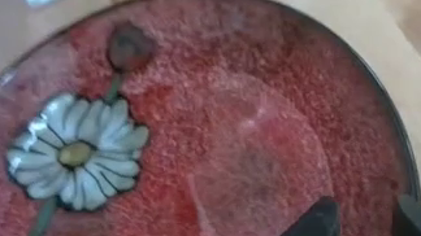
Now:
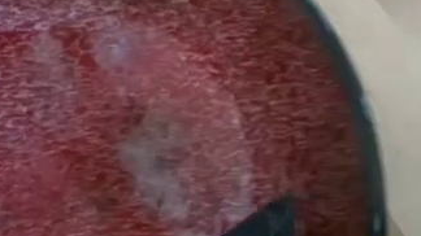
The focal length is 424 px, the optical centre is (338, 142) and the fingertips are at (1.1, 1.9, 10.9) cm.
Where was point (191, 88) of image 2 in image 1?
[290, 139]
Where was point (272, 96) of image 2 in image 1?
[347, 151]
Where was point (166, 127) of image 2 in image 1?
[271, 165]
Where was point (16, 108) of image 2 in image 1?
[169, 141]
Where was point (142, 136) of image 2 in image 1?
[254, 170]
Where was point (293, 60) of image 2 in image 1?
[364, 127]
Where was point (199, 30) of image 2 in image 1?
[298, 97]
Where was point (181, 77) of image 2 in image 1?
[283, 130]
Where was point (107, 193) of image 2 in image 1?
[227, 208]
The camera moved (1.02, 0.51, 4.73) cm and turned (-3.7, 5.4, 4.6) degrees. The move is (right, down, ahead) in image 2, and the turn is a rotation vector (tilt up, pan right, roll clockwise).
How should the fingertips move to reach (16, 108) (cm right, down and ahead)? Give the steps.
Same point in image 1: (169, 141)
Lens distortion: small
With the camera's turn undone = (169, 141) rotated by (3.7, -5.4, -4.6) degrees = (120, 129)
Shift in x = 120 - 16 = 104 px
Pixels from centre = 120 - 338 = -218 px
Depth = (focal length · move right - pixels from centre · move ahead) / shift = (424 · 1.02 - (-218) · 4.73) / 104 = (432.48 - (-1031.14)) / 104 = 1463.62 / 104 = 14.1 cm
Right of the camera ≈ -10.9 cm
Down from the camera ≈ -1.1 cm
Offset = (right, down, depth) - fingertips = (-10.9, -1.1, 14.1) - (1.1, 1.9, 10.9) = (-12.0, -3.0, 3.2) cm
Between the fingers? no
